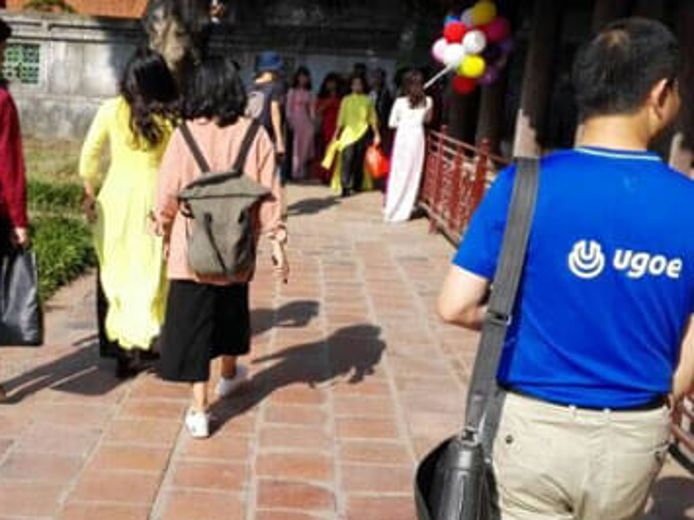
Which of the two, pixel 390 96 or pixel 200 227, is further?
pixel 390 96

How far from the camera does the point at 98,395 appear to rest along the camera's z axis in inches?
213

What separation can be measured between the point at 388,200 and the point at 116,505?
850 cm

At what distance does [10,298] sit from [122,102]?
3.54 ft

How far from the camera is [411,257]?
32.9ft

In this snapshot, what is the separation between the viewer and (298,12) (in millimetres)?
18897

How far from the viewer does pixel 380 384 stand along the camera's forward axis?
19.5 ft

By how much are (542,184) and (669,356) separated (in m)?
0.47

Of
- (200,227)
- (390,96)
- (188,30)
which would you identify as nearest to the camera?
(200,227)

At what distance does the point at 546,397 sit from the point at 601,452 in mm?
155

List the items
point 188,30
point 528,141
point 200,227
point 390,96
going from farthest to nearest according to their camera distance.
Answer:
point 390,96 → point 188,30 → point 528,141 → point 200,227

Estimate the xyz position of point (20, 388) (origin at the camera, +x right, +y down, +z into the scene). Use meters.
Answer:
(-1.63, 0.64, 5.47)

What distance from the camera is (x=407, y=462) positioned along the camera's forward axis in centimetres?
481

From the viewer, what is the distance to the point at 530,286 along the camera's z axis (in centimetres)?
239

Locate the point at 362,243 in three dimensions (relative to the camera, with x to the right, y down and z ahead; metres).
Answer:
(0.14, -0.16, 10.66)

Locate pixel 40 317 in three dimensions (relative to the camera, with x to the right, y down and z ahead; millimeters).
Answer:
(-1399, 264, 4988)

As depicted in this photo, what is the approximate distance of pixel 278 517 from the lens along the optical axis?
162 inches

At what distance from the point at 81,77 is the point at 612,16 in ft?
41.4

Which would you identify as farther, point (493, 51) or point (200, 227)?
point (493, 51)

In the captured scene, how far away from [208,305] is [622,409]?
275cm

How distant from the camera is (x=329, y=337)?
688 cm

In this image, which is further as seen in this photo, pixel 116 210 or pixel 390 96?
pixel 390 96

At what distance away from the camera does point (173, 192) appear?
4.83 meters
